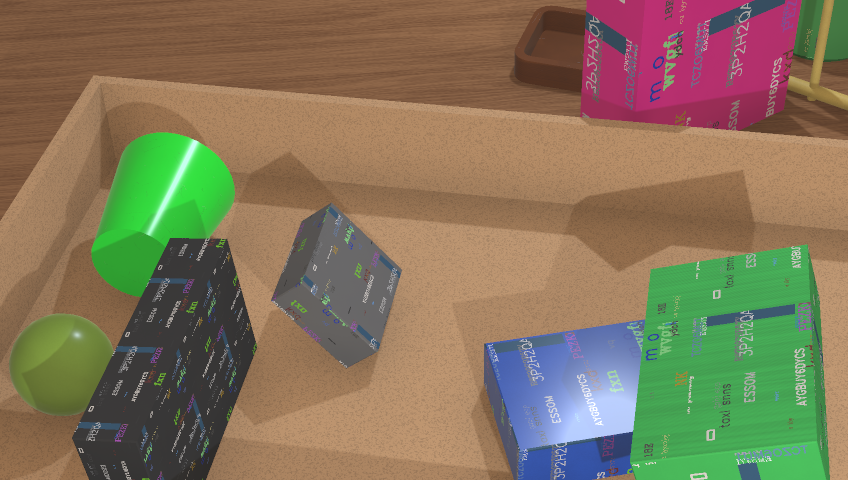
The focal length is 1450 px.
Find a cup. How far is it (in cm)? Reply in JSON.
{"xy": [158, 206], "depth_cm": 95.5}
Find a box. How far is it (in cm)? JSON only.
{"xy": [732, 372], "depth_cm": 78.5}
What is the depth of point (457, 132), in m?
1.04
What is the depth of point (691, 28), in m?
1.03
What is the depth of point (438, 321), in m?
0.97
